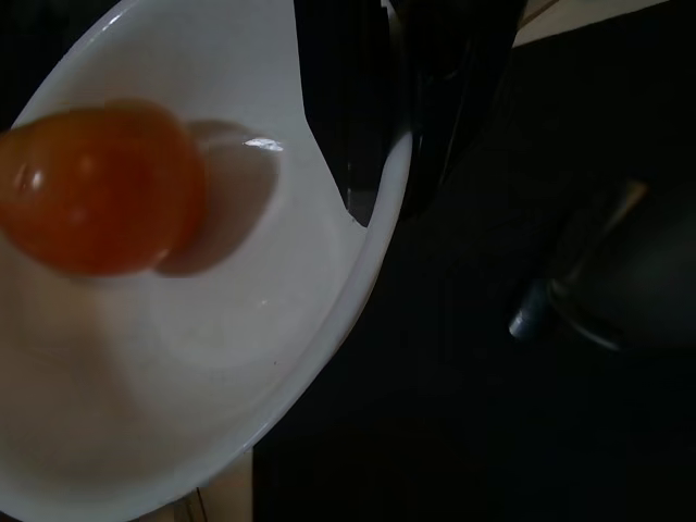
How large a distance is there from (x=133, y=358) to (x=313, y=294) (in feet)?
0.228

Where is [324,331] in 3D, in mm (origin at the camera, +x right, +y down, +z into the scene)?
(-4, 10, 73)

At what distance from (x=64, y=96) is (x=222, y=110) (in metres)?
0.052

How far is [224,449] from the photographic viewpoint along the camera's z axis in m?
0.078

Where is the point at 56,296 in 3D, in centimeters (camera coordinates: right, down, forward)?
(-10.0, 0.9, 14.8)

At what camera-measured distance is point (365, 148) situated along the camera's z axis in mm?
73

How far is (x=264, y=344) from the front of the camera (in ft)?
0.414

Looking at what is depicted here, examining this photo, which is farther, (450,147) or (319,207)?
(319,207)

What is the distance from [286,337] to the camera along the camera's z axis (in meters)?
0.122

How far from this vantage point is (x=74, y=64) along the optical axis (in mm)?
143

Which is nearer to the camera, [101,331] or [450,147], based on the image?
[450,147]

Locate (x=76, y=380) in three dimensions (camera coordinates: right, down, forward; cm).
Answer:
(-8.7, 3.5, 13.7)

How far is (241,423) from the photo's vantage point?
0.079 metres

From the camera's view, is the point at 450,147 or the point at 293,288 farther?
the point at 293,288

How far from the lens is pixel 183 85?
0.148 meters

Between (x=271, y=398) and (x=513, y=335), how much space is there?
58.7cm

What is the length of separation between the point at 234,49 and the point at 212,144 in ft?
0.105

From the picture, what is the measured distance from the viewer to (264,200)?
0.466 ft

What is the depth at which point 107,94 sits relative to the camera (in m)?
0.146
